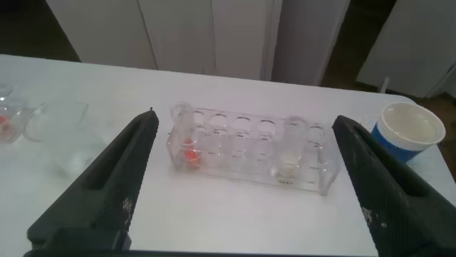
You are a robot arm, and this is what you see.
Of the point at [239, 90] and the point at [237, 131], the point at [239, 90] is lower.
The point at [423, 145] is 3.3 in above the table.
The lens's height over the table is 13.1 in.
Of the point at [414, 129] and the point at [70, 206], the point at [414, 129] is lower.
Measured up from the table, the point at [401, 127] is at 2.8 in.
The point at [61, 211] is 10.5 in above the table.
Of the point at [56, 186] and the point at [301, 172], the point at [301, 172] is higher.
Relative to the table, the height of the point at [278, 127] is 2.6 in.
